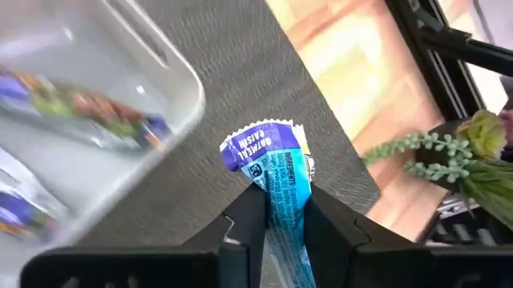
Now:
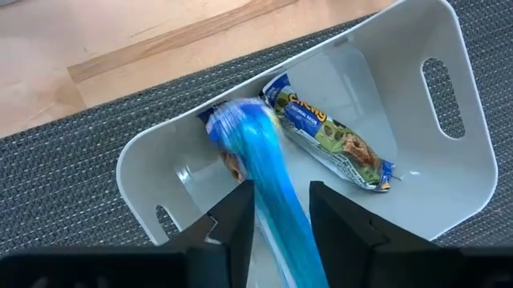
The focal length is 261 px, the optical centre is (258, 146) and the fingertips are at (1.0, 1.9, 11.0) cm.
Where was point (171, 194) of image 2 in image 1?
out of view
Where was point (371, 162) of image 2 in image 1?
[117, 114]
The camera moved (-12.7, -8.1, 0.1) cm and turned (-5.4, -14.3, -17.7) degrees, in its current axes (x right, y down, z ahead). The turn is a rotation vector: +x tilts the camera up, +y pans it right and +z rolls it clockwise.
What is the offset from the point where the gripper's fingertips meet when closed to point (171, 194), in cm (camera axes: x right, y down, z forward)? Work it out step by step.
Match in image 1: out of view, so can't triangulate
Estimated depth ≈ 17.7 cm
Right of the camera = (x - centre x) · depth / focal length = (171 - 258) · 17.7 / 261 = -5.9 cm
Down from the camera = (y - centre y) · depth / focal length = (194 - 146) · 17.7 / 261 = 3.3 cm
Offset = (right, down, depth) - fingertips = (-5.9, 3.3, 17.7) - (1.0, 1.9, 11.0) = (-6.9, 1.4, 6.7) cm
Would closing now pinch that exact spot? no
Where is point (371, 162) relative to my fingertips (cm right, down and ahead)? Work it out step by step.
Match in image 1: (117, 114)
Lens distortion: small
With the camera's turn undone = (117, 114) rotated by (5.4, 14.3, 17.7) degrees = (208, 64)
Disparity in x = 208 - 371 = -163 px
Pixels from centre = 208 - 258 = -50 px
Depth = (focal length · move right - pixels from centre · move ahead) / disparity = (261 · (-12.7) - (-50) · 0.1) / (-163) = (-3314.7 - (-5)) / (-163) = -3309.7 / (-163) = 20.3 cm
Right of the camera = (x - centre x) · depth / focal length = (371 - 258) · 20.3 / 261 = 8.8 cm
Down from the camera = (y - centre y) · depth / focal length = (162 - 146) · 20.3 / 261 = 1.2 cm
Offset = (right, down, depth) - fingertips = (8.8, 1.2, 20.3) - (1.0, 1.9, 11.0) = (7.8, -0.7, 9.3) cm
Would closing now pinch that exact spot? no
